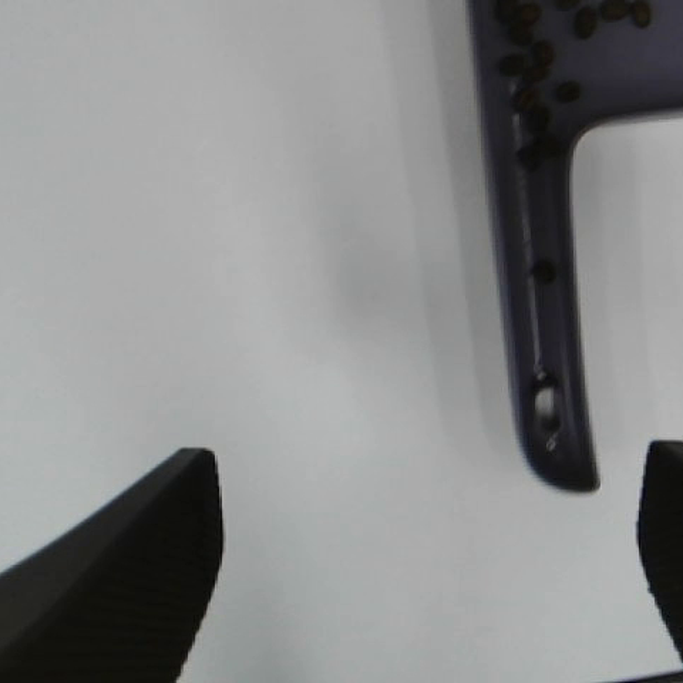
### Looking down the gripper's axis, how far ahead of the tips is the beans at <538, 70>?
about 18.2 centimeters

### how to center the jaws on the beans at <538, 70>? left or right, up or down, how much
right 4.5 centimeters; up 6.3 centimeters

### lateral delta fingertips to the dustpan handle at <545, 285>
right 4.9 centimeters

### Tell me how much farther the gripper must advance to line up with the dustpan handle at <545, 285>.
about 16.2 centimeters

